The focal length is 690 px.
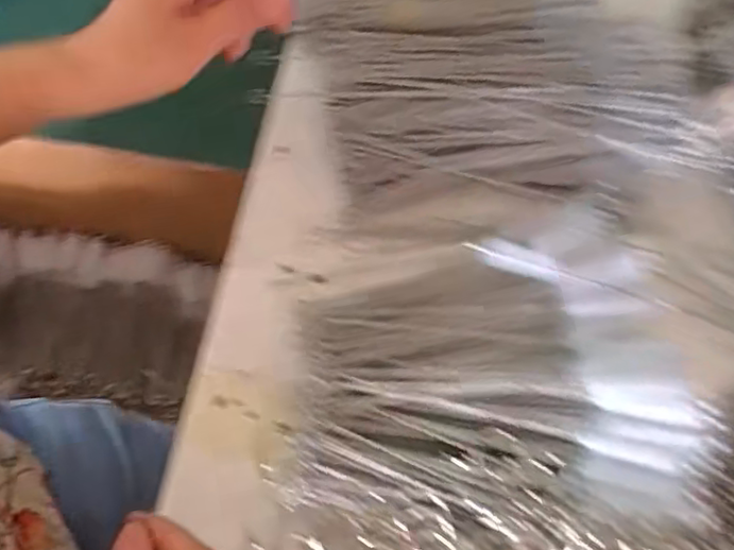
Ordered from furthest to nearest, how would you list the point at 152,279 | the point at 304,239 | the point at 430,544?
1. the point at 152,279
2. the point at 304,239
3. the point at 430,544

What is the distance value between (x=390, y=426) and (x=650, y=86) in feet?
0.912

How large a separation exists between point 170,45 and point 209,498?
244mm

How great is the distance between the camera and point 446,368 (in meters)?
0.392

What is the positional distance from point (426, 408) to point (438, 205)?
0.448ft

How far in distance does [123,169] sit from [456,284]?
496 mm

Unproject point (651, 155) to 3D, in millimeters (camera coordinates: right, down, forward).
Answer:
(176, -75, 458)

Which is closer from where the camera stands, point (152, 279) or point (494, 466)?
point (494, 466)

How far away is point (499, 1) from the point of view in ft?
1.639

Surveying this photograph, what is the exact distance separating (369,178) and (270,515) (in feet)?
0.693

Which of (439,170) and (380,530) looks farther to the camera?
(439,170)

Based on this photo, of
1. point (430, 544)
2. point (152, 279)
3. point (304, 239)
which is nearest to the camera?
point (430, 544)

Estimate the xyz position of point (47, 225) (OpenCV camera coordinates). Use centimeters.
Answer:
(-44.2, -6.9, 90.6)

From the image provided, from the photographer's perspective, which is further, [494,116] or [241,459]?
[494,116]

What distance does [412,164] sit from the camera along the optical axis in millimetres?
442

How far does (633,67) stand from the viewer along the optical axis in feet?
1.551

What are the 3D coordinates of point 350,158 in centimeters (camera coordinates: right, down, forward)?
(-1.2, -7.3, 43.8)

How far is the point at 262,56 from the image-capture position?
44.6 cm

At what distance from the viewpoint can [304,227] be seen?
437mm

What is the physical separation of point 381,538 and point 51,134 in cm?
57.5

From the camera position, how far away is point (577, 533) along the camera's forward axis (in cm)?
35.5

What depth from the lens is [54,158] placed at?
30.17 inches

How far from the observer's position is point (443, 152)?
1.462 ft
